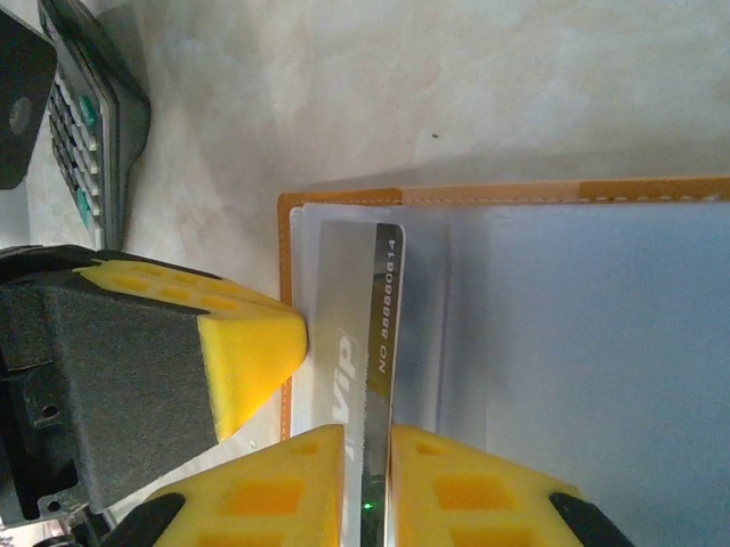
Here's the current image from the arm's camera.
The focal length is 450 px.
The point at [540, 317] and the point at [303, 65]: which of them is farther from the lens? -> The point at [303, 65].
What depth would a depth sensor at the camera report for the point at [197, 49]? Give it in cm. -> Somewhere near 18.7 cm.
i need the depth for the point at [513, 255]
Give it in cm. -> I'd estimate 9.4 cm.
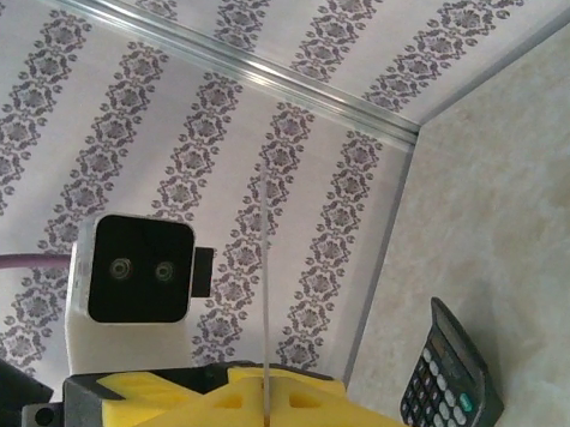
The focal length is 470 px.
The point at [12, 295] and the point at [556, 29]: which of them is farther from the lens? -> The point at [12, 295].
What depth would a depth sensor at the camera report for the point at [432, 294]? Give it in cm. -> Somewhere near 56.6 cm.
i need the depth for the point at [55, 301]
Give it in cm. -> I'd estimate 67.8 cm.
